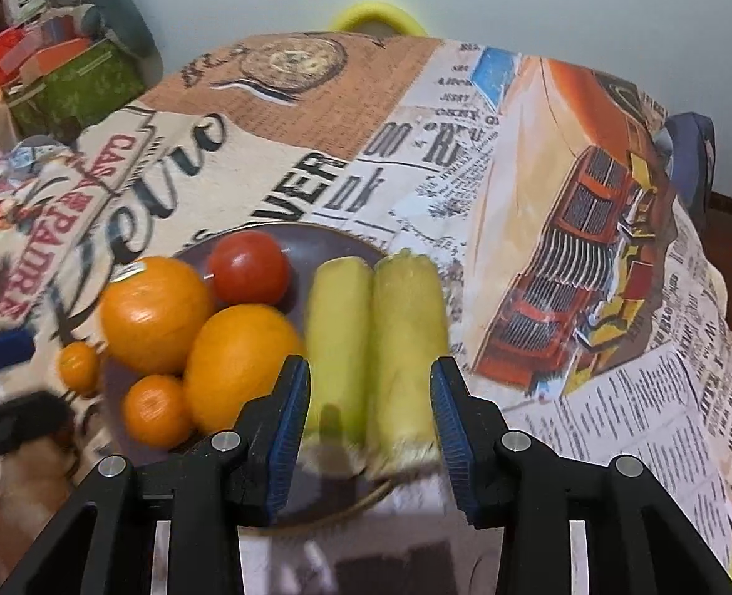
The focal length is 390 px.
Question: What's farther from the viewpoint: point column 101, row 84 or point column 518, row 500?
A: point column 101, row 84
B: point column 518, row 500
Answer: A

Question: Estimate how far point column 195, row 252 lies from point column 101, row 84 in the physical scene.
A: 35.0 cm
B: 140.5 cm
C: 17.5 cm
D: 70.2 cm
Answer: B

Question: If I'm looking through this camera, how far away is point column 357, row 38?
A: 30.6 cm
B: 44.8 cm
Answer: B

